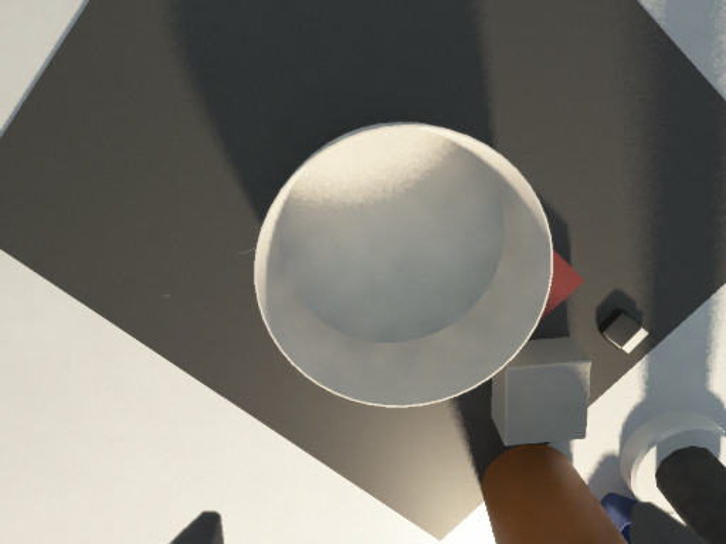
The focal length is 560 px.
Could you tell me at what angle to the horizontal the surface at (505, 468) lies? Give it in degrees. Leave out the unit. 87
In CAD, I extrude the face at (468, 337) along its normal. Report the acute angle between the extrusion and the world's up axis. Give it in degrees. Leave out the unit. 85
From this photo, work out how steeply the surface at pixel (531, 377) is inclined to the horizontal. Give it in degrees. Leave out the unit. 0
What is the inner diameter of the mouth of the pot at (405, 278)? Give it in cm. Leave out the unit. 16.9
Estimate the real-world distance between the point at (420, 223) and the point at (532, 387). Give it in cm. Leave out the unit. 14.3
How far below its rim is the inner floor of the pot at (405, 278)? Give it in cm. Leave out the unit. 7.6
